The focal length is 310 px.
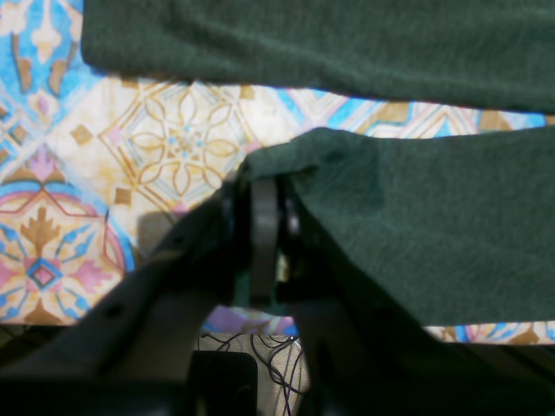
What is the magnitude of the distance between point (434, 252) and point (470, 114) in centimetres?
7.1

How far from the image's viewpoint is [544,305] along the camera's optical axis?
0.515 feet

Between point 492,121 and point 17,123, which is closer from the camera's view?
point 17,123

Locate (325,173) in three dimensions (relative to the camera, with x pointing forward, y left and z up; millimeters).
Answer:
(138, -20, 15)

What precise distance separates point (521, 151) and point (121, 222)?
189mm

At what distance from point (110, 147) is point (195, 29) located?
0.214ft

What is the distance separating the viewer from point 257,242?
9.6 centimetres

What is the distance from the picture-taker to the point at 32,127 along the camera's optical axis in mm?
135

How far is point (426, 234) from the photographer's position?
0.149 meters

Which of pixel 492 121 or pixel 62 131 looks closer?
pixel 62 131

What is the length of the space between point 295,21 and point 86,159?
11.4 cm

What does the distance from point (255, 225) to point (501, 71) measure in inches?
5.76

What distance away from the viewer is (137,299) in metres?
0.062

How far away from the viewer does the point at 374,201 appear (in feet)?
0.477

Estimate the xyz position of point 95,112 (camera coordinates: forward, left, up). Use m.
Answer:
(0.138, 0.083, 0.043)

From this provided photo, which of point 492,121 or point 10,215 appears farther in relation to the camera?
point 492,121

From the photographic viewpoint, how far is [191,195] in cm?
14.7

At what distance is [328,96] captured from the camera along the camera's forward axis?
0.496 ft

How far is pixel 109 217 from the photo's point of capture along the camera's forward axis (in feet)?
0.469

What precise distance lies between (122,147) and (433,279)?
0.156m

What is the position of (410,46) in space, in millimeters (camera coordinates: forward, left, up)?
(151, -61, 75)
